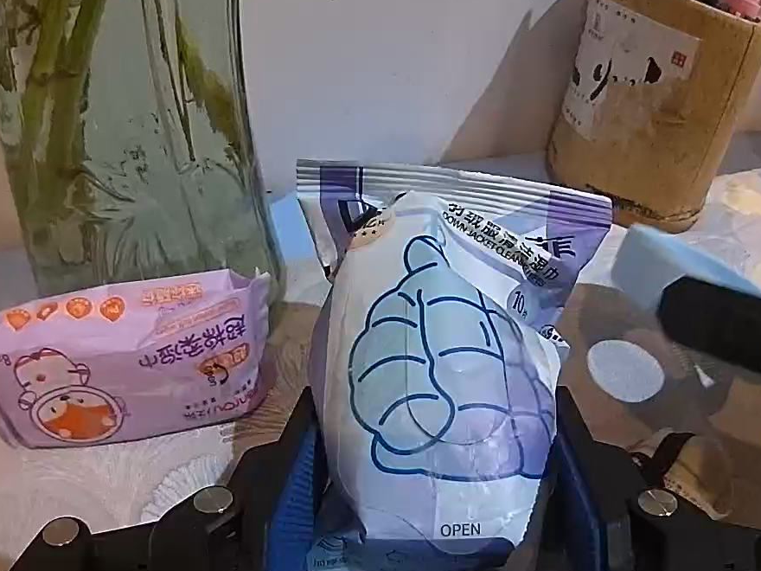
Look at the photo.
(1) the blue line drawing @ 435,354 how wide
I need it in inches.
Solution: Somewhere near 1.6 in.
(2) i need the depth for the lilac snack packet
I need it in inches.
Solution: I'd say 4.5 in.
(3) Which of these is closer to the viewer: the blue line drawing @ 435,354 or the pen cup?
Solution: Pretty sure it's the blue line drawing.
